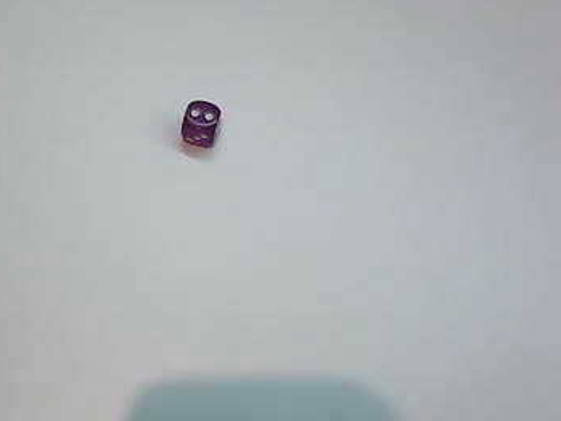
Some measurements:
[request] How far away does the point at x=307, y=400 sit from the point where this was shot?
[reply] From the viewpoint of this photo, the point at x=307, y=400 is 232mm away.
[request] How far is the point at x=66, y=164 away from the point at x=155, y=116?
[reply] distance from the point at x=66, y=164 to the point at x=155, y=116 is roughly 37mm
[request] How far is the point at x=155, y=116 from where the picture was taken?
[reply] The range from the camera to the point at x=155, y=116 is 264mm.
